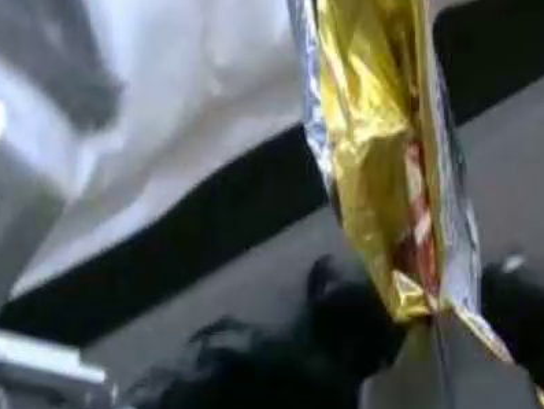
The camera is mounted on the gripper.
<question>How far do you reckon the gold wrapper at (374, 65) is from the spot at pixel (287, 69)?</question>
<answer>~17.8 inches.</answer>
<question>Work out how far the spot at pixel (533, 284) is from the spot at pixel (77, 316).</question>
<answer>~18.0 inches.</answer>
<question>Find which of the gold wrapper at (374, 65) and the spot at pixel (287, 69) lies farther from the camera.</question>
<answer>The spot at pixel (287, 69).</answer>
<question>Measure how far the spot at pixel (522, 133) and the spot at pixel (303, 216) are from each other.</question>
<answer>~11.0 inches.</answer>
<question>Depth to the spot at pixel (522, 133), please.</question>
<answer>~29.7 inches.</answer>
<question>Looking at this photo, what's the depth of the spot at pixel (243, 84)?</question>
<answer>~22.3 inches.</answer>
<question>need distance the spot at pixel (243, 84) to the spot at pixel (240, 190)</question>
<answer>~3.3 inches.</answer>
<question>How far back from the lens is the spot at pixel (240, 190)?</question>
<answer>~24.5 inches.</answer>
